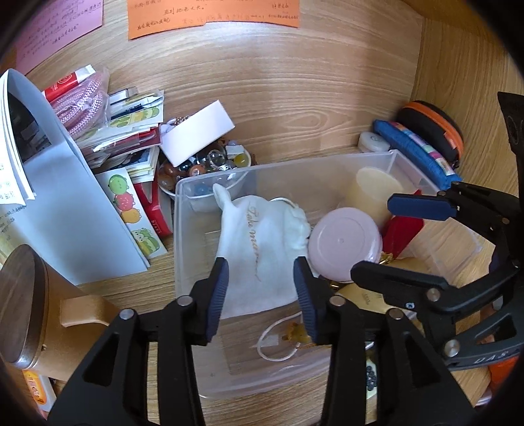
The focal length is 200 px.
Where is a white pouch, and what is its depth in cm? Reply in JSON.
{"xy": [262, 234], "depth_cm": 15.0}
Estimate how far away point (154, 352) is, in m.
0.124
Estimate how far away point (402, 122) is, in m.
0.314
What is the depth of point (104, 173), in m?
0.118
